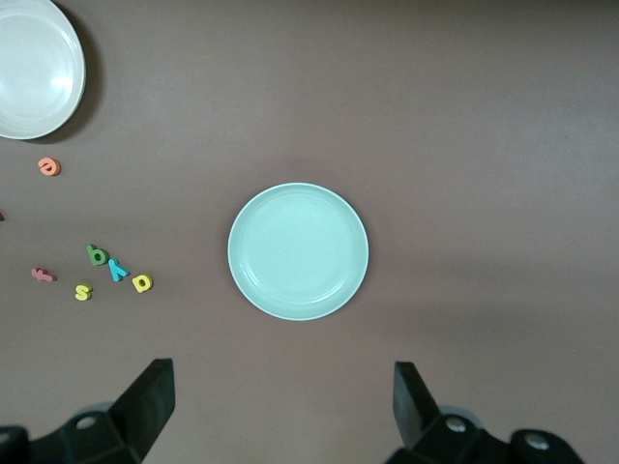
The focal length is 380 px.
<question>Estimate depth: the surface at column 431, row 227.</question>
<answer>53.7 cm</answer>
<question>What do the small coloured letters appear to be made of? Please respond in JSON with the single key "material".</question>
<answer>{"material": "plastic"}</answer>
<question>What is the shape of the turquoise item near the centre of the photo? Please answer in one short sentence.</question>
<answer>The turquoise item is round.</answer>
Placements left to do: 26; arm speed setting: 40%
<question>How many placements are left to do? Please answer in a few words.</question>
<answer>26 placements</answer>
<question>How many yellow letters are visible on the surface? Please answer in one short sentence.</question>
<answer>There are two yellow letters visible.</answer>
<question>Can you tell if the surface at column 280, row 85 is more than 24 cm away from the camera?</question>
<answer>yes</answer>
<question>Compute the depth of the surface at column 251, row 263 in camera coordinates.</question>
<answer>55.5 cm</answer>
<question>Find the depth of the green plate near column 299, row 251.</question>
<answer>55.0 cm</answer>
